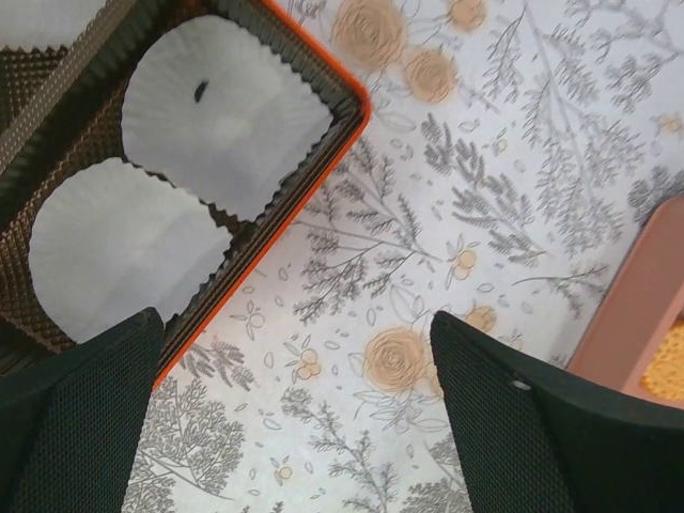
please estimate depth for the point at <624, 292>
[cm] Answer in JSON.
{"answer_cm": 28.4}
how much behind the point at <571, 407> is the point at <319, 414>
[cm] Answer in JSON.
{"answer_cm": 18.8}
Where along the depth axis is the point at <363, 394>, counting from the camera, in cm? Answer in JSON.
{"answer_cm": 27.0}
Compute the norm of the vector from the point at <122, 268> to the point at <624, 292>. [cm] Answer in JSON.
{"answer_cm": 28.6}
